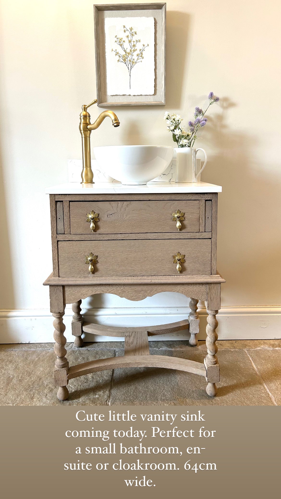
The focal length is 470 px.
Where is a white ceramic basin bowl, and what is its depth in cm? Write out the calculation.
Location: (133, 161)
Opposite edges: (97, 161), (169, 163)
Size in the image = √((169 − 97)² + (163 − 161)²) = 72 px
Real size ≈ 25.5 cm
Depth = focal length × real size ÷ size in the image = 470 × 25.5 ÷ 72 = 166.5 cm
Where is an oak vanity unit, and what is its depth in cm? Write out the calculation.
Location: (134, 266)
Opposite edges: (132, 366), (135, 186)
Size in the image = √((135 − 132)² + (366 − 186)²) = 180 px
Real size ≈ 63.9 cm
Depth = focal length × real size ÷ size in the image = 470 × 63.9 ÷ 180 = 166.8 cm
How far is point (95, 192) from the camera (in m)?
1.616
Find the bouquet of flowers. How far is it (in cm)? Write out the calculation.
Location: (192, 125)
Opposite edges: (172, 139), (218, 97)
Size in the image = √((218 − 172)² + (139 − 97)²) = 62 px
Real size ≈ 25.3 cm
Depth = focal length × real size ÷ size in the image = 470 × 25.3 ÷ 62 = 191.8 cm
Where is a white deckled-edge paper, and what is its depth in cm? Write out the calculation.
Location: (140, 68)
Opposite edges: (128, 18), (131, 95)
Size in the image = √((131 − 128)² + (95 − 18)²) = 77 px
Real size ≈ 32.4 cm
Depth = focal length × real size ÷ size in the image = 470 × 32.4 ÷ 77 = 197.8 cm
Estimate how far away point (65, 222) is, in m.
1.645
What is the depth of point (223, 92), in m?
2.007
